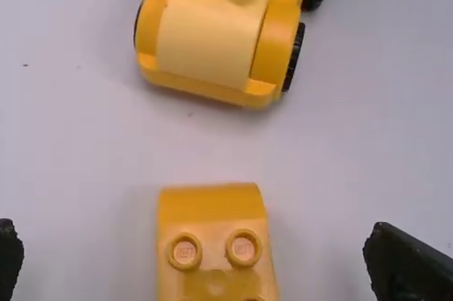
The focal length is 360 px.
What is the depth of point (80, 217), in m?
0.123
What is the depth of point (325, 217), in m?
0.122
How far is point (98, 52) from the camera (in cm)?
15.8
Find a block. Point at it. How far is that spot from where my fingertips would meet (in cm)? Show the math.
Where the fingertips would meet: pixel (191, 241), depth ≈ 9.5 cm
Block: pixel (214, 284), depth ≈ 9.4 cm
Ahead = object depth − fingertip depth = 9.4 − 9.5 = -0.1 cm
Right of the fingertips ≈ 0.6 cm
Down from the fingertips ≈ 1.1 cm
Total distance = √(ahead² + right² + down²) = √((-0.1)² + 0.6² + 1.1²) = 1.3 cm
